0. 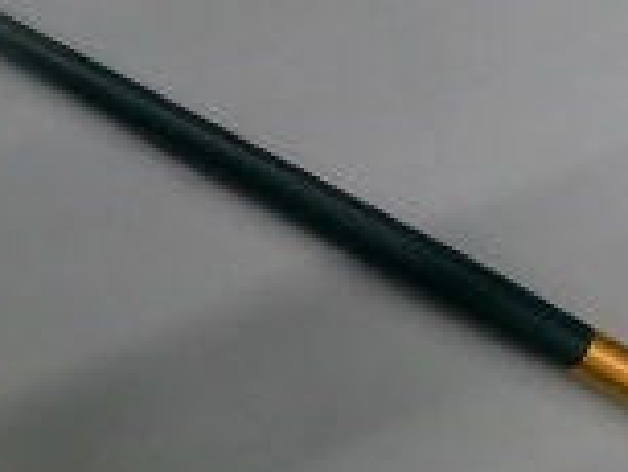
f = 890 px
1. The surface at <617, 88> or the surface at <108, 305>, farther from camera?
The surface at <617, 88>.
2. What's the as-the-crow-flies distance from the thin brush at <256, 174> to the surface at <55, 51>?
3.5 centimetres.
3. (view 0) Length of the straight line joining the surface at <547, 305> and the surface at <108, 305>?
6.4 centimetres.
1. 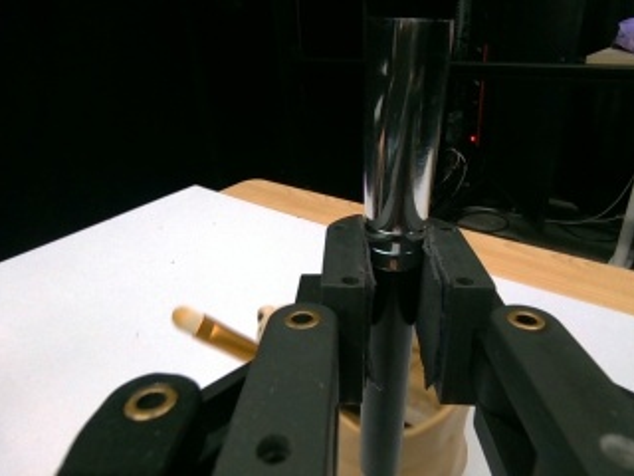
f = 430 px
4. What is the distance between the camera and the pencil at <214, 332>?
13.6 centimetres.
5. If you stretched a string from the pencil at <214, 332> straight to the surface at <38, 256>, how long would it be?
41.7 centimetres.
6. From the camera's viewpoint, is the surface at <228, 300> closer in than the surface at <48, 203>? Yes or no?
Yes.
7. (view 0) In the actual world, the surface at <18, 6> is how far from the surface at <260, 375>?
6.6 centimetres.
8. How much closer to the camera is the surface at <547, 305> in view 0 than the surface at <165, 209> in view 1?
40.8 centimetres.
